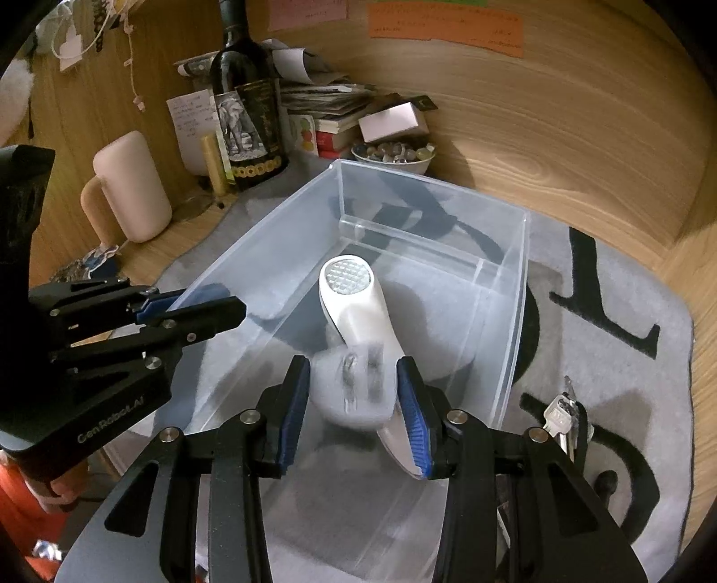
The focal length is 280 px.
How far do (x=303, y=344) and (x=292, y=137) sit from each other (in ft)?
0.90

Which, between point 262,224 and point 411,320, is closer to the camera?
point 262,224

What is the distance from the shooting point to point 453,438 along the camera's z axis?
0.07 m

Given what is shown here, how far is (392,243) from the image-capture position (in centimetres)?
24.9

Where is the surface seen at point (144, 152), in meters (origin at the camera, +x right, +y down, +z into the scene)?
(-0.265, -0.187, 0.246)

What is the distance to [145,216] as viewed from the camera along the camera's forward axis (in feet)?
0.95

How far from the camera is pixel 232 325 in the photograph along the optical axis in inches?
5.61

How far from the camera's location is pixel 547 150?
10.12 inches

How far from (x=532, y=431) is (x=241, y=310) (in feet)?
0.48

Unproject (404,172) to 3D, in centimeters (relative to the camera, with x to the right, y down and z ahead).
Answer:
(4.2, -9.7, 19.7)

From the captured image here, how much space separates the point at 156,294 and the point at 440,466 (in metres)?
0.15

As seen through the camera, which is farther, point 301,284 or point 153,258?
point 153,258

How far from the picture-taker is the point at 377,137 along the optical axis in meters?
0.30

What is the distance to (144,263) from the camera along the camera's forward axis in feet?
0.93

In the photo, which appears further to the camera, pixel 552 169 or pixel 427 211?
pixel 552 169

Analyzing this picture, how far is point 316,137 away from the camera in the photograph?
0.30 meters

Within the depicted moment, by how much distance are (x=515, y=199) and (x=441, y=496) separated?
1.246 feet
